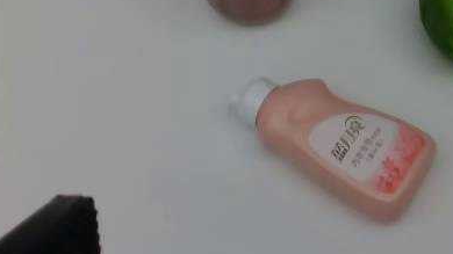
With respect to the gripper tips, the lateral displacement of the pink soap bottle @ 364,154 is 0.028 m to the right.
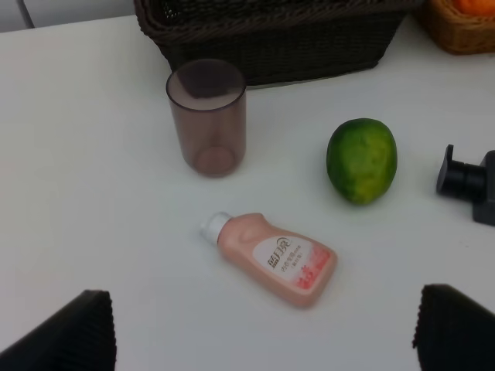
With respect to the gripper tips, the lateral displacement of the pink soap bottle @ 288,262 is 0.027 m to the right.
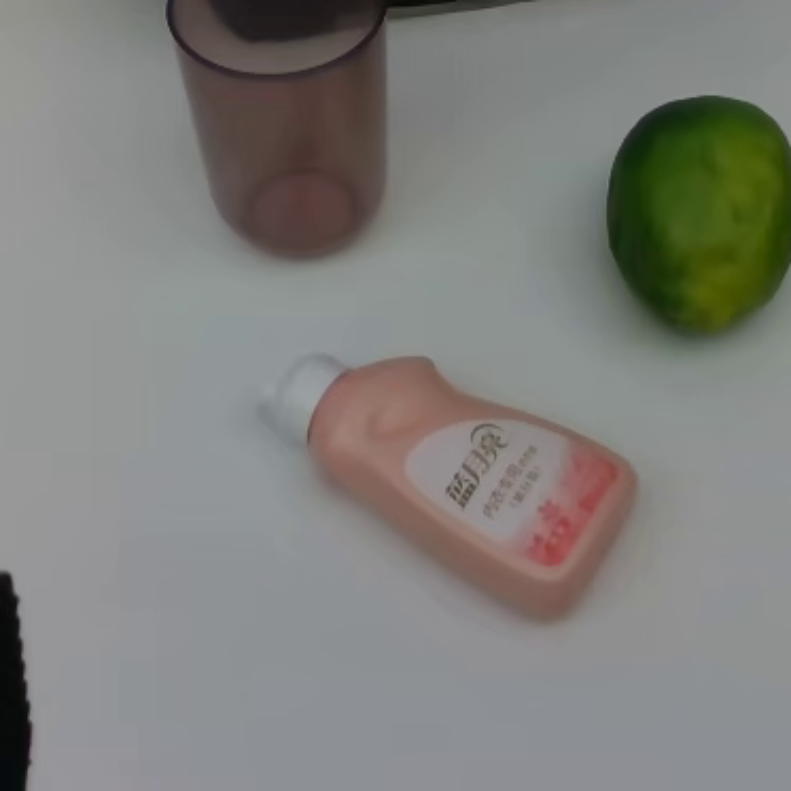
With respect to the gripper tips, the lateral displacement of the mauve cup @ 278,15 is 0.043 m to the left.
